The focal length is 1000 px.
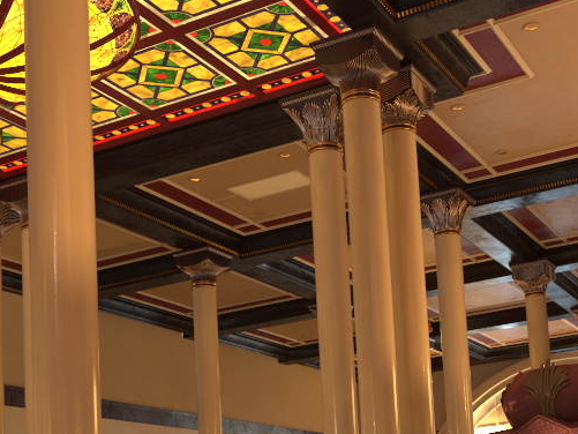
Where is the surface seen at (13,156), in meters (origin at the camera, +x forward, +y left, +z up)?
(12.68, 3.24, 0.65)

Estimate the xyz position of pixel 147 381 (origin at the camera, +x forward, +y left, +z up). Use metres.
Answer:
(19.71, 2.75, -3.18)

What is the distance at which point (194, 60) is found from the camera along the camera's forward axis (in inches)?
421

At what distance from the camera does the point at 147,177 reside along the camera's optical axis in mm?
12731

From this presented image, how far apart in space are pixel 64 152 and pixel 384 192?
4224 millimetres

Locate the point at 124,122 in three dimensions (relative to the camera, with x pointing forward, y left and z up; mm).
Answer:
(11914, 1832, 985)

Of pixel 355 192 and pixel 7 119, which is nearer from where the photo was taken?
pixel 355 192

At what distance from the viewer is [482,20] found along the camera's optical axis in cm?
955

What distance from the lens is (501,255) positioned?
54.3 ft

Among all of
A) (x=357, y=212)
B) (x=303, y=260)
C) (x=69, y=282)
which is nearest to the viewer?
(x=69, y=282)

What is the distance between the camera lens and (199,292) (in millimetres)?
15314

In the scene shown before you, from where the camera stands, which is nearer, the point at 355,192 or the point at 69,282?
the point at 69,282

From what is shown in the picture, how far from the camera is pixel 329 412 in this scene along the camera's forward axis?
32.2 ft

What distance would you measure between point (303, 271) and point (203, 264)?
9.08ft

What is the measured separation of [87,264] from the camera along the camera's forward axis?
5.62 meters

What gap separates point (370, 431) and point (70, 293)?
3.91 m

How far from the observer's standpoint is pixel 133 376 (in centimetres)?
1939

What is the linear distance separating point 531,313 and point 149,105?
8091 millimetres

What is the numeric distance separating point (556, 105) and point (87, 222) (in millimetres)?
7687

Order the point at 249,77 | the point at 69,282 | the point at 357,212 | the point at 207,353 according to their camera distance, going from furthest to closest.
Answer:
the point at 207,353, the point at 249,77, the point at 357,212, the point at 69,282

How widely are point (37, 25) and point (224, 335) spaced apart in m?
15.4

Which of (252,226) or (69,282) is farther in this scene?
(252,226)

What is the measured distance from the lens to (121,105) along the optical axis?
11572 mm
